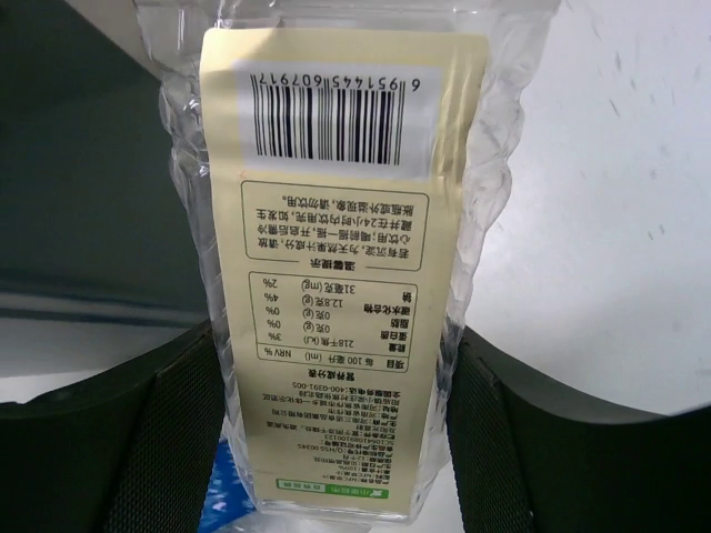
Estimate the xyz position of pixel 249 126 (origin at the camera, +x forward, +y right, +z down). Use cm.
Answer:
(8.2, -2.0, -2.8)

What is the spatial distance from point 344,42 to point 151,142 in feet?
1.081

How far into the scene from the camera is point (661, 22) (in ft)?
1.265

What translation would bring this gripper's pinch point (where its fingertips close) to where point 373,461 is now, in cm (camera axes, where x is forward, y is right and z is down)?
(-2.9, 1.1, 3.6)

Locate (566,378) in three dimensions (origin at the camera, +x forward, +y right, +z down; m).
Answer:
(0.360, 0.175, 0.087)

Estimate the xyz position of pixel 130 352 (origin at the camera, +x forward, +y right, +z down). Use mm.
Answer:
(446, -232, 82)

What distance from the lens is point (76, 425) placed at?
6.3 cm

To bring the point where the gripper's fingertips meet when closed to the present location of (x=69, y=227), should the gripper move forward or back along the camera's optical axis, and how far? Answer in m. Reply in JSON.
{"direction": "forward", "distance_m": 0.107}

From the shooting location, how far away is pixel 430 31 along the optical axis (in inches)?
2.79

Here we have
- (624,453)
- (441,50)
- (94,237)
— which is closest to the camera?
(624,453)

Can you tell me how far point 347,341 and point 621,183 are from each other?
0.368 meters

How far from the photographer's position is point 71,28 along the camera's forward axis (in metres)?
0.301

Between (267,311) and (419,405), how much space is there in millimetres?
45

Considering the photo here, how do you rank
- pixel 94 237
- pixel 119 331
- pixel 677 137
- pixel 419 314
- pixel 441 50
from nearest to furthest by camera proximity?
pixel 441 50
pixel 419 314
pixel 94 237
pixel 119 331
pixel 677 137

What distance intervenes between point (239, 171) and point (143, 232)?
0.873ft

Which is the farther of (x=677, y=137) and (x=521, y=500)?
(x=677, y=137)

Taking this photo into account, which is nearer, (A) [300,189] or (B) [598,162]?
(A) [300,189]

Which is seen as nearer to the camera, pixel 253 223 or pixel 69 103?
pixel 253 223

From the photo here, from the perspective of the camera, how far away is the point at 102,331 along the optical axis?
0.327 meters

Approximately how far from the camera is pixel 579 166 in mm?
388

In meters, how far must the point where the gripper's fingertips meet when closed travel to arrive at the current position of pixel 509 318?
0.278

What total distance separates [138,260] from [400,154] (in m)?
0.277

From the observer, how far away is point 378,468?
0.122 meters

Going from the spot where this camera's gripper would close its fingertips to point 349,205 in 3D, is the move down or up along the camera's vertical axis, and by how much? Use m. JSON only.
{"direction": "up", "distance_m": 0.030}

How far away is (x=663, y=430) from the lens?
0.139ft

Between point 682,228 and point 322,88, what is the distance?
383 mm

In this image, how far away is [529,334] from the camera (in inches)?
14.87
